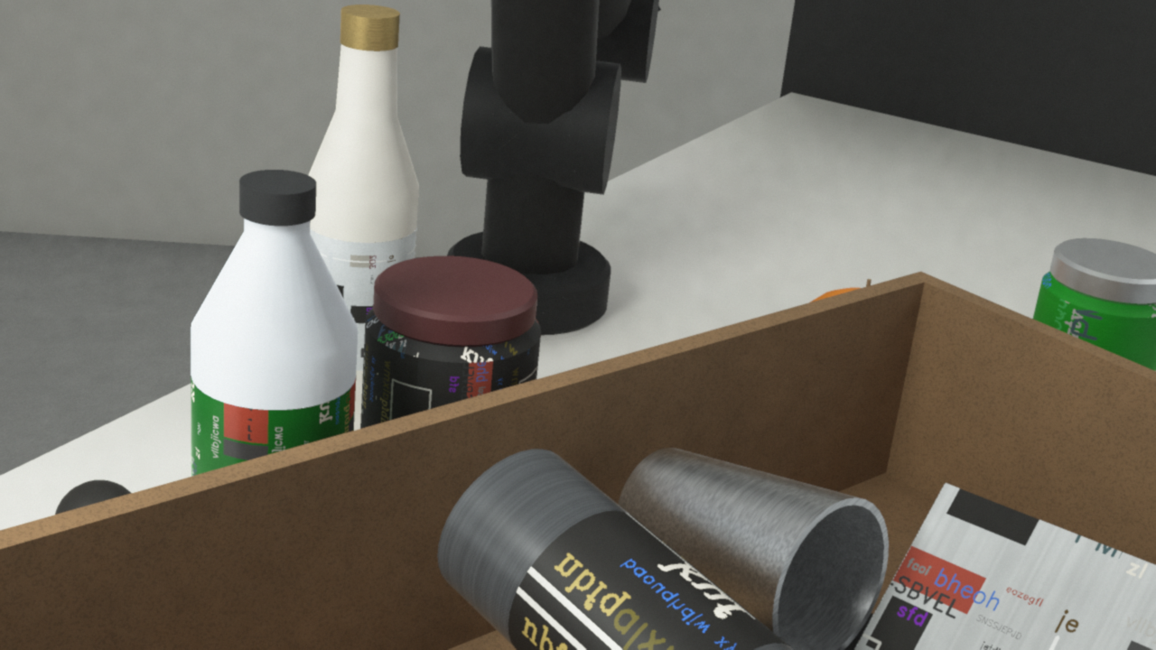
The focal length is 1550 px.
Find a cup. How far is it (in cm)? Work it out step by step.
Position in the image: (762, 539)
Opposite edges: (678, 448), (872, 609)
Span in the image = sqrt((872 - 678)^2 + (609 - 448)^2) = 252 px
Physical span: about 10.5 cm
Distance = focal length * physical span / span in the image = 1550 * 10.5 / 252 = 64.6 cm
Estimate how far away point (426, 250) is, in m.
3.209
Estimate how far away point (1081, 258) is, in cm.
83.6
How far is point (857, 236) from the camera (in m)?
1.249
